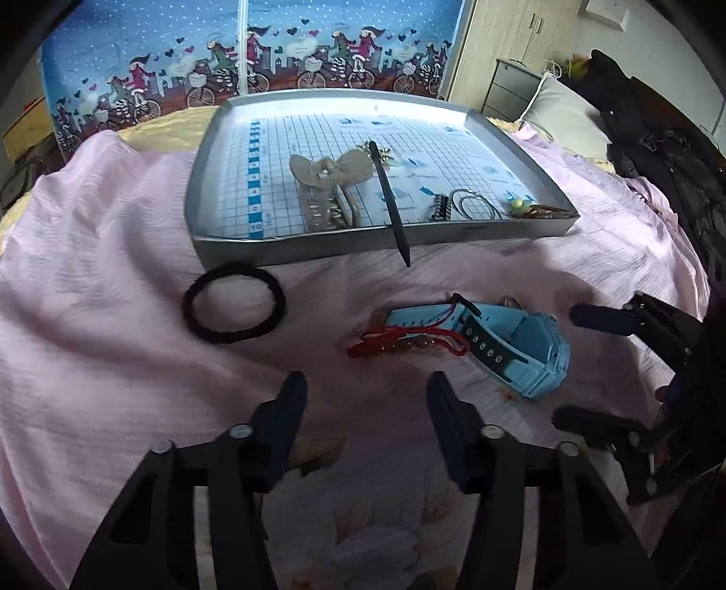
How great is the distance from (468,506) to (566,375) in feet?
0.395

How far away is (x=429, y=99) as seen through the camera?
31.0cm

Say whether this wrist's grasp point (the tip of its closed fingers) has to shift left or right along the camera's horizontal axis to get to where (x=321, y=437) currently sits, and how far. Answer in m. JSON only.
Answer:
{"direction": "left", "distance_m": 0.020}

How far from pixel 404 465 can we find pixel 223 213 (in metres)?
0.201

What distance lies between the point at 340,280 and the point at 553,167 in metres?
0.357

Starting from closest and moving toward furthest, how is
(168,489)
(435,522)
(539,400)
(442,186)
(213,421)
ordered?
(168,489), (435,522), (213,421), (539,400), (442,186)

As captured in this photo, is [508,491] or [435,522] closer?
[508,491]

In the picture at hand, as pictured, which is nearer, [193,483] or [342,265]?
[193,483]

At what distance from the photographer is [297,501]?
9.7 centimetres

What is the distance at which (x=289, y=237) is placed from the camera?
0.145 metres

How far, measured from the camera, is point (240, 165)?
0.212 meters

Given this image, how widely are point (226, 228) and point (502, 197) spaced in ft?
0.863

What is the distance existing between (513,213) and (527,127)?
0.251 m

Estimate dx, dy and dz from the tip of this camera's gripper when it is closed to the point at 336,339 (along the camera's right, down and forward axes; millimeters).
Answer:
(-15, -17, 12)

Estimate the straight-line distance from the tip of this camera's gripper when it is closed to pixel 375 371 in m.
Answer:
0.010

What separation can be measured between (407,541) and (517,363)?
0.344 ft

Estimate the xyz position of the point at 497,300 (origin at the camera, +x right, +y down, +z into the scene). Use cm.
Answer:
(9.2, -0.4, 17.9)

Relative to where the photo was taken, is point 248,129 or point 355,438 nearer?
point 355,438

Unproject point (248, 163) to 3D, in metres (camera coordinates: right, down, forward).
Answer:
(-0.105, -0.130, 0.214)

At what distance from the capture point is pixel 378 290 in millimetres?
164

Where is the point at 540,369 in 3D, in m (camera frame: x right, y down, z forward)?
(0.095, 0.034, 0.127)

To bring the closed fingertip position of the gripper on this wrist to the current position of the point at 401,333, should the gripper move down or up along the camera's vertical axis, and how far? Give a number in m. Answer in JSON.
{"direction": "up", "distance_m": 0.021}

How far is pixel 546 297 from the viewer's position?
0.184 metres

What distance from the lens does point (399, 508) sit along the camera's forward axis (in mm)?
89

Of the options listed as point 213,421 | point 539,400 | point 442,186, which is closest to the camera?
point 213,421

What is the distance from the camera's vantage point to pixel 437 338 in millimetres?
151

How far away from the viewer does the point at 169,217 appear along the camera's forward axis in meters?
0.164
